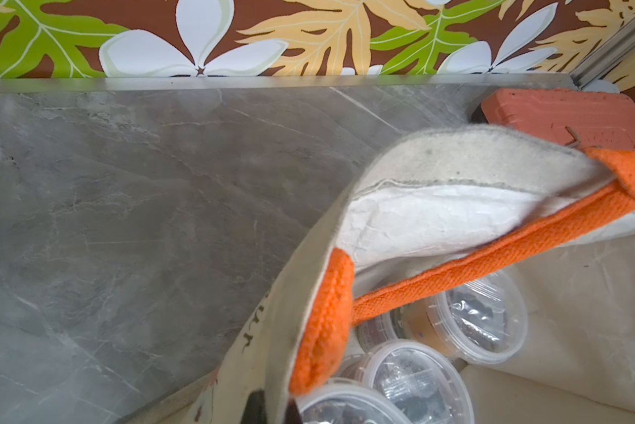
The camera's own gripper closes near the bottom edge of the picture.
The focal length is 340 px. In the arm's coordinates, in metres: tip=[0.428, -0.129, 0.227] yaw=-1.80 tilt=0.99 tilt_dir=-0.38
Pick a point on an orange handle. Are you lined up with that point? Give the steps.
Orange handle: at (327, 322)
Spot straight below the gripper: (208, 419)
Offset right in the image: about 0.008 m
Offset up in the image: about 0.018 m
Image right, in the arm's axes = (cos(yaw), sin(yaw)) = (cos(-1.80), sin(-1.80)) = (-0.227, -0.974)
Image up, in the arm's axes = (-sin(yaw), cos(yaw)) = (0.974, -0.227)
Move = offset right * image right + offset up * image up = 0.008 * (-0.227, -0.974) + 0.018 * (0.974, -0.227) = (0.016, -0.012) m
New position = tip + move = (0.428, -0.129) + (0.016, -0.012) = (0.444, -0.141) m
Distance to move = sqrt(0.016^2 + (-0.012)^2) = 0.02000 m
Lined up (within 0.02 m)? 0.02000 >= 0.02, so no
